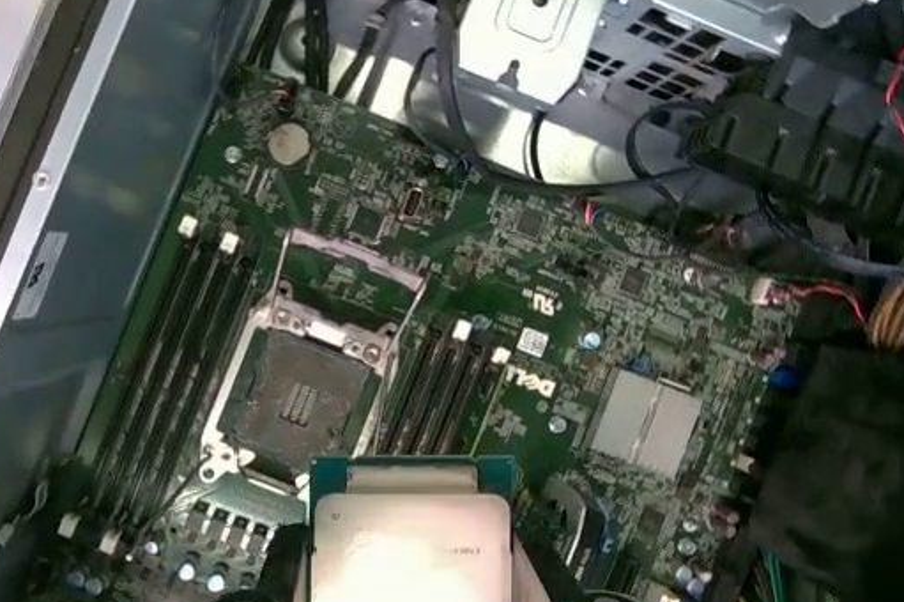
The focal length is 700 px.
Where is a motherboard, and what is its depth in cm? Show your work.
Location: (347, 298)
Edge pixels: (131, 317), (723, 542)
Size in pixels = √((723 − 131)² + (542 − 317)²) = 633 px
Actual size ≈ 30.9 cm
Distance from the camera = focal length × actual size ÷ size in pixels = 700 × 30.9 ÷ 633 = 34.2 cm
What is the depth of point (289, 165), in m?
0.338
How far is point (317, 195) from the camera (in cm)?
34.1
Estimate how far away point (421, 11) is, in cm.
35.4
